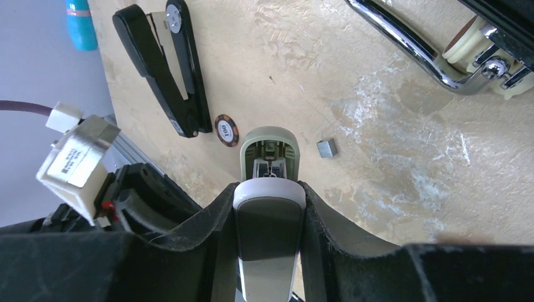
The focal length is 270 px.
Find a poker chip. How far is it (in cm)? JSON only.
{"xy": [227, 130], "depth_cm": 31.9}
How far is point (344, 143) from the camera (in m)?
0.221
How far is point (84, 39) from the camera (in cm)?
50.0
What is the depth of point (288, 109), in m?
0.247
